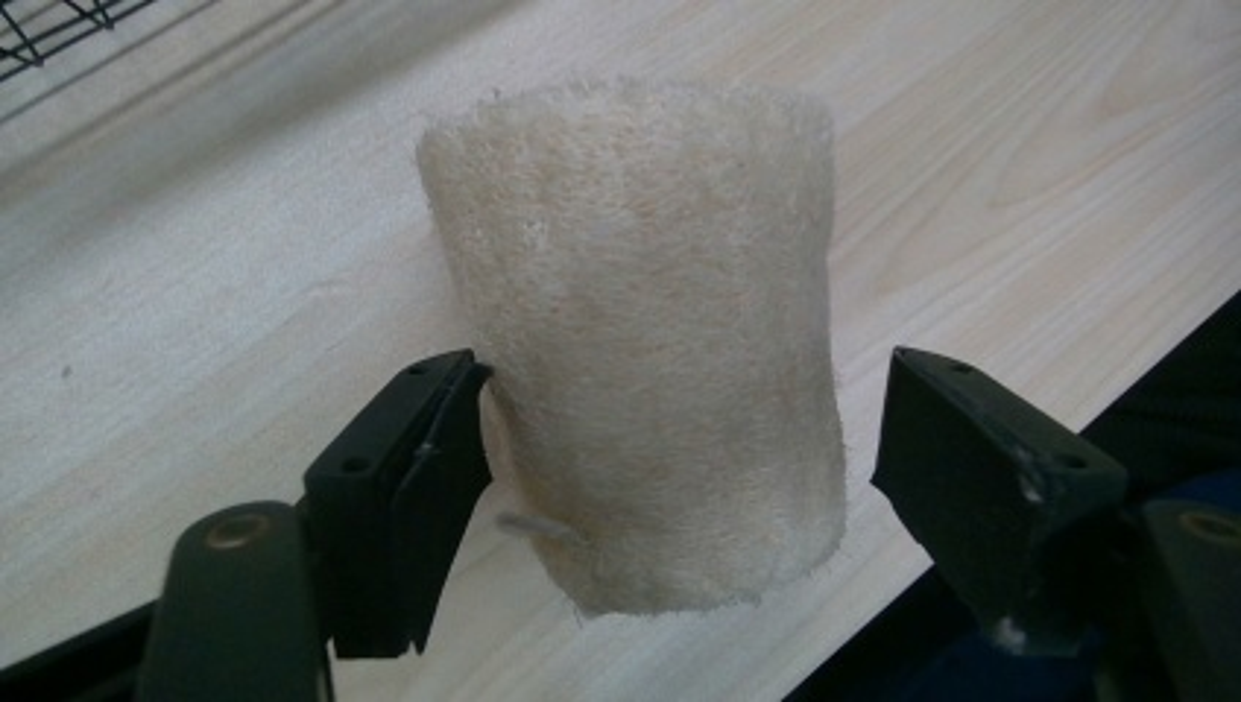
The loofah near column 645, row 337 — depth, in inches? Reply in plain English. The depth of the loofah near column 645, row 337 is 3.2 inches.
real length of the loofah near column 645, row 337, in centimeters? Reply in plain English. The overall length of the loofah near column 645, row 337 works out to 7.2 centimeters.
